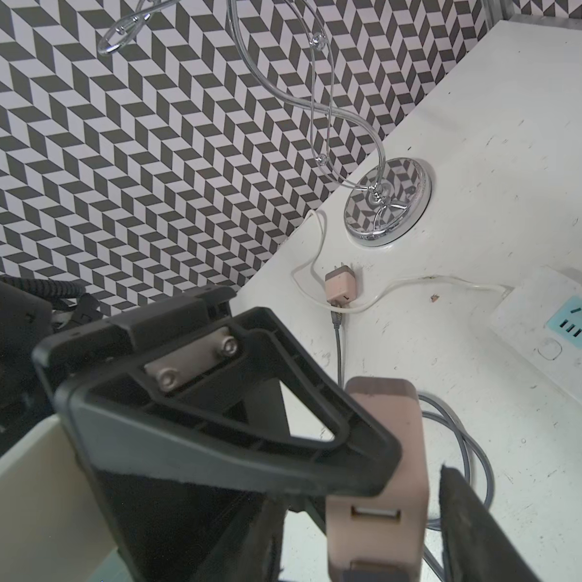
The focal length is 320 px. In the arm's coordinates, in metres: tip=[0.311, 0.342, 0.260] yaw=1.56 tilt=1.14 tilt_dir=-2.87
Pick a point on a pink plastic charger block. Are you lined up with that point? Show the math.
Pink plastic charger block: pixel (407, 474)
Spot straight below the gripper: (351, 490)
Error right in the picture ≈ 0.020 m
Error up in the picture ≈ 0.001 m
Picture right, in the arm's axes = (cos(yaw), sin(yaw)) = (cos(1.56), sin(1.56)) = (0.011, 1.000)
Picture up, in the arm's axes = (-sin(yaw), cos(yaw)) = (-1.000, 0.011)
Move = error right * picture right + error up * picture up = 0.020 * (0.011, 1.000) + 0.001 * (-1.000, 0.011) = (-0.001, 0.020) m
Target = tip + move = (0.311, 0.342) + (-0.001, 0.020) = (0.310, 0.362) m
Length of the move = sqrt((-0.001)^2 + 0.020^2) = 0.02002 m
Lined up (within 0.02 m)? 0.02002 >= 0.02, so no
